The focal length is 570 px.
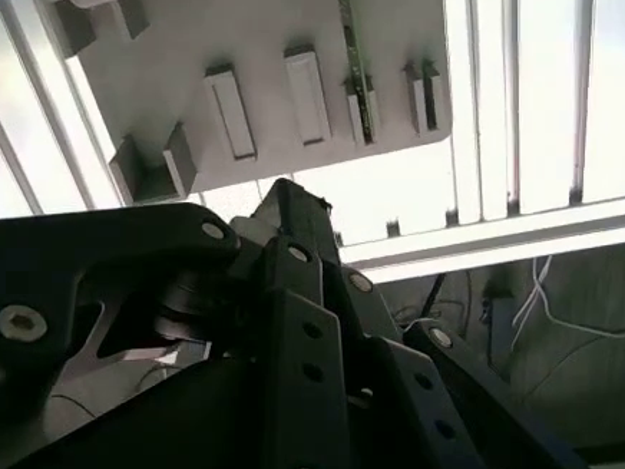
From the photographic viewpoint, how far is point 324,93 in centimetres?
33.7

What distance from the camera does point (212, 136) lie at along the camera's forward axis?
1.143ft

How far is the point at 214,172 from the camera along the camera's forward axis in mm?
361

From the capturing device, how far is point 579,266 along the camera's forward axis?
1.437 metres

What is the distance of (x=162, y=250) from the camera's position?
102 mm

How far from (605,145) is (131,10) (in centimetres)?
29.5

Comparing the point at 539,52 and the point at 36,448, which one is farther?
the point at 539,52

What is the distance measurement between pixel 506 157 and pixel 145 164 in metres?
0.231

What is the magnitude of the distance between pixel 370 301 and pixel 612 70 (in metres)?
0.294

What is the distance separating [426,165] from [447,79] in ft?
0.192

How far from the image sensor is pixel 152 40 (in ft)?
1.042

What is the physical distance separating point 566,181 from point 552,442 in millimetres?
313

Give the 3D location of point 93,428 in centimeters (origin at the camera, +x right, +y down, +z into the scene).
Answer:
(-2.7, 2.4, 6.8)

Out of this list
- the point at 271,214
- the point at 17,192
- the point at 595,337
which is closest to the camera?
the point at 271,214

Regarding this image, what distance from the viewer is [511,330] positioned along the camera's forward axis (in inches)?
59.00

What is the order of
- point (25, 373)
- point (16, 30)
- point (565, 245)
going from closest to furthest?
1. point (25, 373)
2. point (16, 30)
3. point (565, 245)

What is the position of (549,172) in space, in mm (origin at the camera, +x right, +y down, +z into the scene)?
(152, -40, 381)

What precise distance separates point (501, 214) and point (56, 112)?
0.979 ft

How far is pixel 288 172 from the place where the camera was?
0.364 m

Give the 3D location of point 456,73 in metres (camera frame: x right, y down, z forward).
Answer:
(0.084, -0.095, 0.345)

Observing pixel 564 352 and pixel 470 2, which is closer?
pixel 470 2

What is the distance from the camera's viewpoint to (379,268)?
41.3 cm

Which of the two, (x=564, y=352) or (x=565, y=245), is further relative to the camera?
(x=564, y=352)
